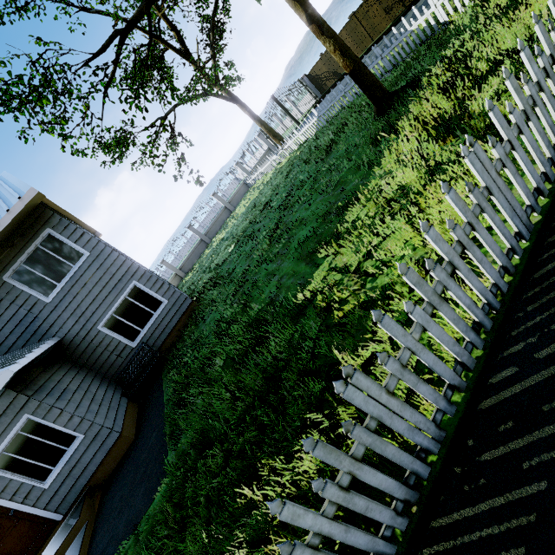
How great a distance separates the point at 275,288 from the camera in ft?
19.7

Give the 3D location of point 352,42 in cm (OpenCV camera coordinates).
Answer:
(565, -1766, 2089)

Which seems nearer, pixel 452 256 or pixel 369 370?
pixel 452 256

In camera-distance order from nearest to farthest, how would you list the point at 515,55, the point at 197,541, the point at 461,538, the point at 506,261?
the point at 461,538, the point at 506,261, the point at 197,541, the point at 515,55

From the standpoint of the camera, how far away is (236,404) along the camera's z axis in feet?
13.5

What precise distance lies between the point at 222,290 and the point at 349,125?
7052 millimetres

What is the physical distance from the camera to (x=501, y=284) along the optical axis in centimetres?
235

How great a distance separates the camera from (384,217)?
14.3 feet

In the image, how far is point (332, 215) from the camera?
5.93 metres

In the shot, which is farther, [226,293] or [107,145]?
[107,145]

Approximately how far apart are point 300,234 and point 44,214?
27.4ft

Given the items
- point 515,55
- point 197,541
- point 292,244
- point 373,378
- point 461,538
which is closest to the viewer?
point 461,538

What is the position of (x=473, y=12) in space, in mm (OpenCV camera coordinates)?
(4558, -6176, 6469)

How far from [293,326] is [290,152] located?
48.1 feet

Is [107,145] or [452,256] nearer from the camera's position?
[452,256]

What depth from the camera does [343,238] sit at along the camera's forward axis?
16.1 feet

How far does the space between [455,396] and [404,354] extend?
2.38 ft

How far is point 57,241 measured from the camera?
358 inches

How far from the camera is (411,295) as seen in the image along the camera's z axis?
10.2ft

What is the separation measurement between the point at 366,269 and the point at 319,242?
1.96 m

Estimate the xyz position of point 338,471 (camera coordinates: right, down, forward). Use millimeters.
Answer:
(514, 1630, 2334)

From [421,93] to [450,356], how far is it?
19.6 ft

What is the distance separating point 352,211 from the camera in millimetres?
5430
